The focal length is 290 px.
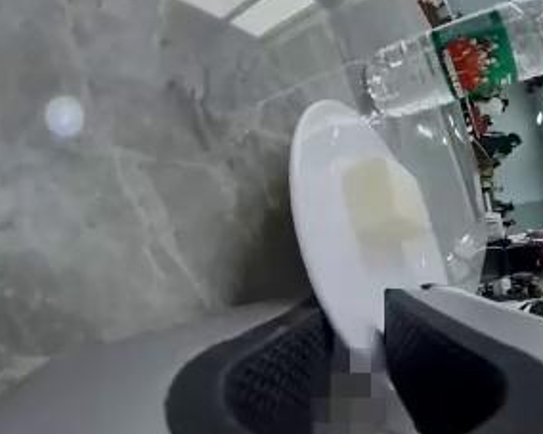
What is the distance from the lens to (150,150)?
9.5 cm

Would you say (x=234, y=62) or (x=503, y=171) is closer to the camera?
(x=234, y=62)

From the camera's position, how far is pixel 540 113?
3.309 m

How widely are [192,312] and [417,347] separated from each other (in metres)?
0.074

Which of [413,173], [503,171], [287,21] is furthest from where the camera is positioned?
[503,171]

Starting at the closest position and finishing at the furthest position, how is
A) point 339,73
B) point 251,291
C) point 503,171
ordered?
point 251,291
point 339,73
point 503,171

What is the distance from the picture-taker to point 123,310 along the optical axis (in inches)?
3.47

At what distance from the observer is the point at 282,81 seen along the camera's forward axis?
142mm

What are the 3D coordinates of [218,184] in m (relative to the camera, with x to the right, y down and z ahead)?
(-0.020, -0.012, 0.113)

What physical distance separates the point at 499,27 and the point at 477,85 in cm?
4.7

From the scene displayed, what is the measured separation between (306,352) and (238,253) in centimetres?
4.4

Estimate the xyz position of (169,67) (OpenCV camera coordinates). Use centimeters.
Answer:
(-4.0, -5.2, 9.9)

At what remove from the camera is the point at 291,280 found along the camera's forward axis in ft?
0.442

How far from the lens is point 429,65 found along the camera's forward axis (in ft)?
0.565

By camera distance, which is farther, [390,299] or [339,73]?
[339,73]

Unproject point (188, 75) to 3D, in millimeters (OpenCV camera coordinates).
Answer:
(-34, -52, 104)

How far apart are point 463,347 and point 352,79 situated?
0.198m

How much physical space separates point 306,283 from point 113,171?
101mm

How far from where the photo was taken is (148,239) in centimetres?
9.4

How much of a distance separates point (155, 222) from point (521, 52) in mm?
235

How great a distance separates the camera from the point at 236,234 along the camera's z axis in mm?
116

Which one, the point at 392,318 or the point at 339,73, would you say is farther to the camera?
the point at 339,73

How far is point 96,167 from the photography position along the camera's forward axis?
0.084 m
